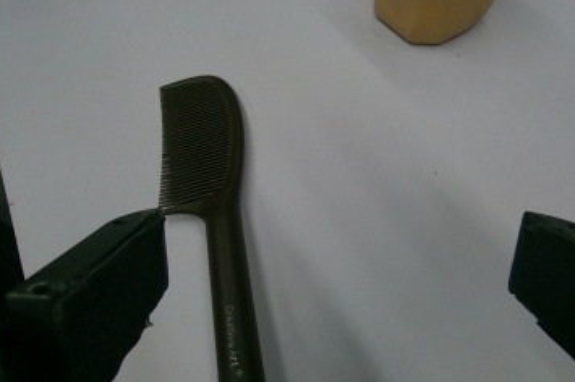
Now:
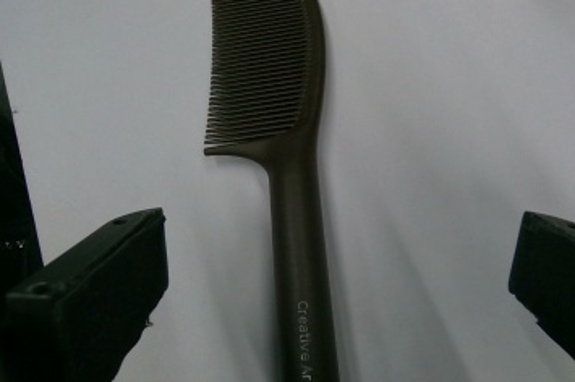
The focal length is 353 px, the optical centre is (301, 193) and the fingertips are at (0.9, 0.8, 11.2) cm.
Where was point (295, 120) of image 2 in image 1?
[223, 183]
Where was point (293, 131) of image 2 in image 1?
[222, 190]
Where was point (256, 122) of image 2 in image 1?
[195, 187]
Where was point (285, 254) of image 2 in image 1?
[217, 276]
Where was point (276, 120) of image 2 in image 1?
[209, 185]
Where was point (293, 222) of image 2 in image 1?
[222, 253]
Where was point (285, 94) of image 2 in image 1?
[215, 166]
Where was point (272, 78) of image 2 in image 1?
[205, 156]
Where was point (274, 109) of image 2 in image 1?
[207, 177]
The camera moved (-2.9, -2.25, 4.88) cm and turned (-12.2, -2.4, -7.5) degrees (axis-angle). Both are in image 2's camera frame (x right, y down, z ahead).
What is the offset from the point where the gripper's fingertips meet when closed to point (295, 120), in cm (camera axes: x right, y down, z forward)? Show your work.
Same point in image 1: (223, 183)
Lens distortion: small
With the camera's turn undone = (223, 183) rotated by (12.2, 2.4, 7.5) degrees = (243, 97)
Shift in x = 243 - 295 = -52 px
Pixels from centre = 243 - 301 = -58 px
Depth = (focal length * move right - pixels from centre * move ahead) / shift = (353 * (-2.9) - (-58) * 4.88) / (-52) = (-1023.7 - (-283.04)) / (-52) = -740.66 / (-52) = 14.2 cm
Right of the camera = (x - centre x) * depth / focal length = (295 - 301) * 14.2 / 353 = -0.2 cm
Down from the camera = (y - centre y) * depth / focal length = (120 - 193) * 14.2 / 353 = -2.9 cm
Offset = (right, down, depth) - fingertips = (-0.2, -2.9, 14.2) - (0.9, 0.8, 11.2) = (-1.1, -3.7, 3.0) cm
Between the fingers? no
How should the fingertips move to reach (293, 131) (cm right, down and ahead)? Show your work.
Same point in image 1: (222, 190)
Lens distortion: small
With the camera's turn undone = (222, 190) rotated by (12.2, 2.4, 7.5) degrees = (242, 104)
Shift in x = 242 - 293 = -51 px
Pixels from centre = 242 - 301 = -59 px
Depth = (focal length * move right - pixels from centre * move ahead) / shift = (353 * (-2.9) - (-59) * 4.88) / (-51) = (-1023.7 - (-287.92)) / (-51) = -735.78 / (-51) = 14.4 cm
Right of the camera = (x - centre x) * depth / focal length = (293 - 301) * 14.4 / 353 = -0.3 cm
Down from the camera = (y - centre y) * depth / focal length = (131 - 193) * 14.4 / 353 = -2.5 cm
Offset = (right, down, depth) - fingertips = (-0.3, -2.5, 14.4) - (0.9, 0.8, 11.2) = (-1.2, -3.3, 3.2) cm
Between the fingers? no
